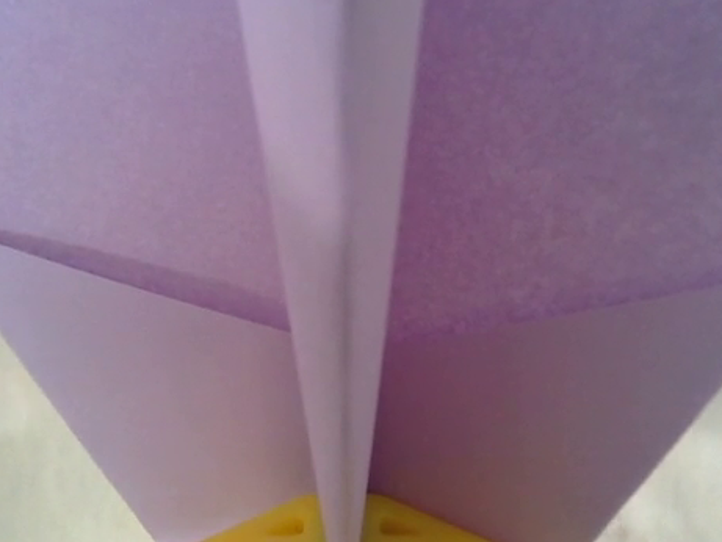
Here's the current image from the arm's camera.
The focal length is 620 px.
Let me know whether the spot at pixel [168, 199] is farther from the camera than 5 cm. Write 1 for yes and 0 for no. 1
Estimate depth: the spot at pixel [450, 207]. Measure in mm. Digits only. 95
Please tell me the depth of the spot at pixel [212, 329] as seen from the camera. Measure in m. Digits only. 0.106
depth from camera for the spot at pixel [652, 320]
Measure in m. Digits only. 0.094
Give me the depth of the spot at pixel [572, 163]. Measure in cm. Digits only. 9.2
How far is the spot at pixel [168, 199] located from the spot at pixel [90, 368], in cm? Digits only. 3.8
